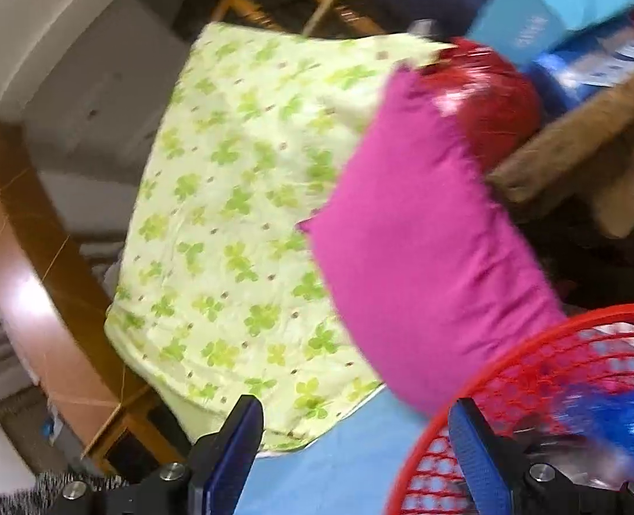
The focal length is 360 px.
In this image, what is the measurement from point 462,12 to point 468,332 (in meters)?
0.516

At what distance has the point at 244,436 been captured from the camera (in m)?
0.096

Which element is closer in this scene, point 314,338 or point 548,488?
point 548,488

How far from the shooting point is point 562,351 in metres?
0.224

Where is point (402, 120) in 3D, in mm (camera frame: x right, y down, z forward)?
(69, -117, 281)

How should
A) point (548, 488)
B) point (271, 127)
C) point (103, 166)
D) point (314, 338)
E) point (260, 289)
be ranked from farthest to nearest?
point (103, 166)
point (260, 289)
point (314, 338)
point (271, 127)
point (548, 488)

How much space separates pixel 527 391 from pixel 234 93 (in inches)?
43.71

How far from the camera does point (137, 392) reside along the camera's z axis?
1.159m

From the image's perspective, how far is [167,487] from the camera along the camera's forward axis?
2.66 inches

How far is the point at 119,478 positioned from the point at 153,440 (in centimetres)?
23.0

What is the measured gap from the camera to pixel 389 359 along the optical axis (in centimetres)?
43.7

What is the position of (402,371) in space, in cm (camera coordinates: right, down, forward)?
(10.5, 14.1, 41.9)

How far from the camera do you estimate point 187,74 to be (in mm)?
1258

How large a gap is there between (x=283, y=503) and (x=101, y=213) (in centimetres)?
359.3

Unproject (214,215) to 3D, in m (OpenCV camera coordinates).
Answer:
(-0.355, -0.152, 1.200)

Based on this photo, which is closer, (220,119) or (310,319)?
(310,319)

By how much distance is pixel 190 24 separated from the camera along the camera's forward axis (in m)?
2.453

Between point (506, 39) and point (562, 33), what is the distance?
11.0 cm

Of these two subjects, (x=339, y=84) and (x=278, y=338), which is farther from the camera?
(x=278, y=338)

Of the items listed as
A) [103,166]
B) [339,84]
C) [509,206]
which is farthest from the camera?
[103,166]

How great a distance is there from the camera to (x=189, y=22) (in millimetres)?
2427

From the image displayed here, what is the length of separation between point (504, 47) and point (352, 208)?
349 millimetres

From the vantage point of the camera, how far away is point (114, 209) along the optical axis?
3414mm
